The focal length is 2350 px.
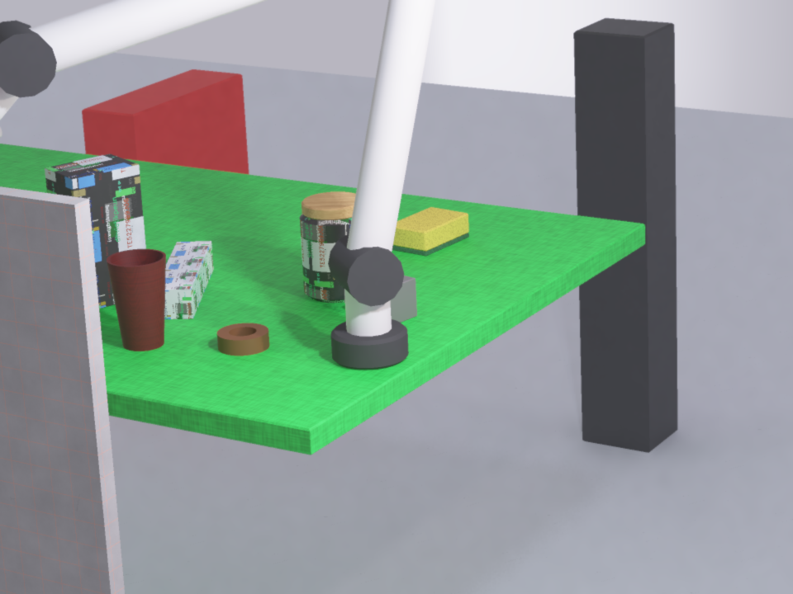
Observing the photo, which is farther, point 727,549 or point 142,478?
point 142,478

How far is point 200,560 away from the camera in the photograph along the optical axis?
4.329 meters

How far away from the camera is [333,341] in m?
2.627

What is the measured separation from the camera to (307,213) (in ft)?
9.241

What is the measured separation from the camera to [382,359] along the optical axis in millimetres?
2607

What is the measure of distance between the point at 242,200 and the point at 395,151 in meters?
0.755

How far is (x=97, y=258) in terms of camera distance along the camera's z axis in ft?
9.324

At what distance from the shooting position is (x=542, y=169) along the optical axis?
266.28 inches

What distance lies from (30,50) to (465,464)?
8.131 ft

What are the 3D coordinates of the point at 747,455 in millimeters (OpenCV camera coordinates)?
(701, 317, 4682)

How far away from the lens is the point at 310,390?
2560mm

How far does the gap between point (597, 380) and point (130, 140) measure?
46.10 inches

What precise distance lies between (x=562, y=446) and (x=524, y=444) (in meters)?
0.079

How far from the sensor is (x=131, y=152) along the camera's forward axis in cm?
511.3

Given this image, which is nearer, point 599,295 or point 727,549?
point 727,549

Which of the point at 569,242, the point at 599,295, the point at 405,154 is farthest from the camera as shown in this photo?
the point at 599,295

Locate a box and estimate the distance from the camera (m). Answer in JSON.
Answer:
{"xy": [187, 278], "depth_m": 2.833}

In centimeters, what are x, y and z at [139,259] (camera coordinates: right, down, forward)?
(-29.9, -4.4, 272.7)
